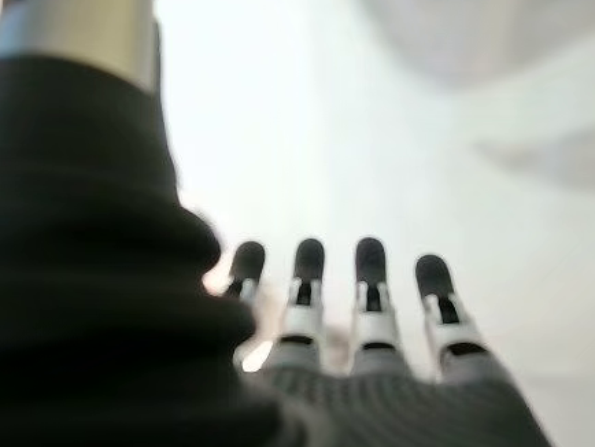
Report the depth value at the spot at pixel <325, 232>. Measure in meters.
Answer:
Approximately 0.465 m.
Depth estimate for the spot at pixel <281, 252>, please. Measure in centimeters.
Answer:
Approximately 54.7 cm.
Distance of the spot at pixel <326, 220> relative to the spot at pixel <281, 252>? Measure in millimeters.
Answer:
Approximately 117 mm.
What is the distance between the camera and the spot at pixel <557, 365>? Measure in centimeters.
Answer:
Approximately 43.3 cm.
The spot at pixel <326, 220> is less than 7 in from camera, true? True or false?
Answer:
False.
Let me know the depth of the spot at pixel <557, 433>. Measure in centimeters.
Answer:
Approximately 49.1 cm.
